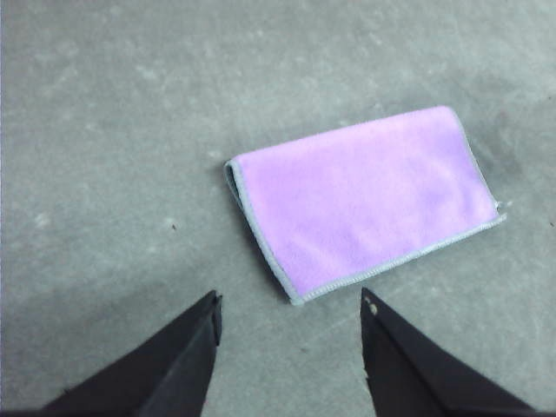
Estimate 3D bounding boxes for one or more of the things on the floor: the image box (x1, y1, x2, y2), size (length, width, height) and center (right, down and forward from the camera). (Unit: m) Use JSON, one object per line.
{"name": "purple cloth", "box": [225, 107, 503, 304], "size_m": [0.244, 0.127, 0.018], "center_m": [0.089, -0.016, 0.336]}

